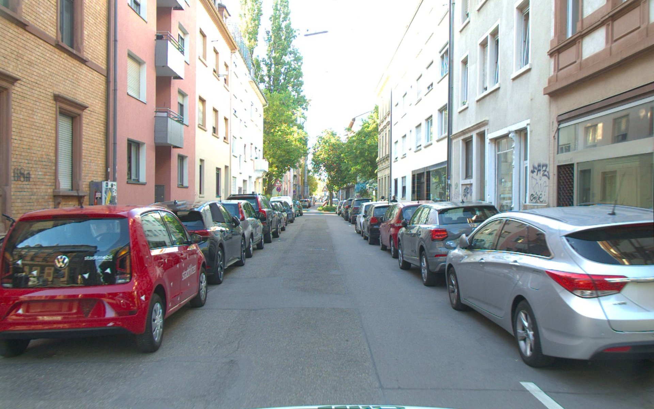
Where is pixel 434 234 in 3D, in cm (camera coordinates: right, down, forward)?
(189, 58, 1019)

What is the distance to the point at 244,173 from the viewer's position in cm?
4427

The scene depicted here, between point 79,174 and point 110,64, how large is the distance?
3.60m

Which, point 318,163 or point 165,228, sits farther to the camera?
point 318,163

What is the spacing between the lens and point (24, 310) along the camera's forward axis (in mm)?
5226

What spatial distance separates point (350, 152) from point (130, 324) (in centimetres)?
5737

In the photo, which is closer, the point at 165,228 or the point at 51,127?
the point at 165,228

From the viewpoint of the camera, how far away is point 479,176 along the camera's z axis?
20306 millimetres

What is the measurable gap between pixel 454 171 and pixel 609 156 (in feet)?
42.3

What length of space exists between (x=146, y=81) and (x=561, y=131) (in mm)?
13816

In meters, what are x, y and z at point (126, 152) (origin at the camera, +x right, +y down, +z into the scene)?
(-6.55, -1.47, 17.48)

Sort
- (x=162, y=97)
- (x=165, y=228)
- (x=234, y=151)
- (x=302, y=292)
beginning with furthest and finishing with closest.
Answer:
(x=234, y=151) > (x=162, y=97) > (x=302, y=292) > (x=165, y=228)

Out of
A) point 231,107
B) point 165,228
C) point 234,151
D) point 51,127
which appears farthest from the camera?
point 234,151

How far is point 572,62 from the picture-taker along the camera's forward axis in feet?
41.7

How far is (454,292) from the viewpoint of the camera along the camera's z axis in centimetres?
844

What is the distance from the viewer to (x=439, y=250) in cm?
994

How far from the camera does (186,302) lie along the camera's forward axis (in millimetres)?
6900

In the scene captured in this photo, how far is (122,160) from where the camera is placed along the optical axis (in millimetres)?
17120

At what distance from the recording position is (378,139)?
5830cm

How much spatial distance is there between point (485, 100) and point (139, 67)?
40.0 ft

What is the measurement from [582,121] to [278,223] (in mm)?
13474

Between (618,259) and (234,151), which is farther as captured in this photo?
(234,151)

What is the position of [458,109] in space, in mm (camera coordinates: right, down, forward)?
(5310, -3683, 23121)
